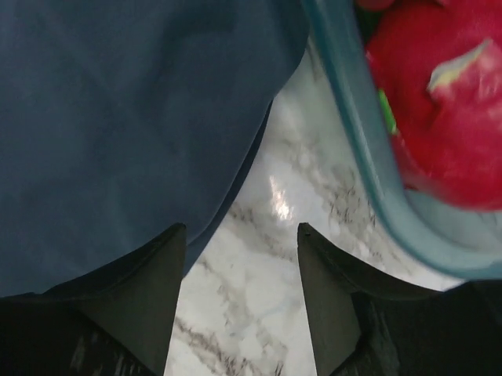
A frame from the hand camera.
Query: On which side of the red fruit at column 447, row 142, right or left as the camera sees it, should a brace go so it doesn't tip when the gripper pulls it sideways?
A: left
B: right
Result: A
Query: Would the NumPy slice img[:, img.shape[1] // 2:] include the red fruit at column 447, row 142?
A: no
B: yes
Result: B
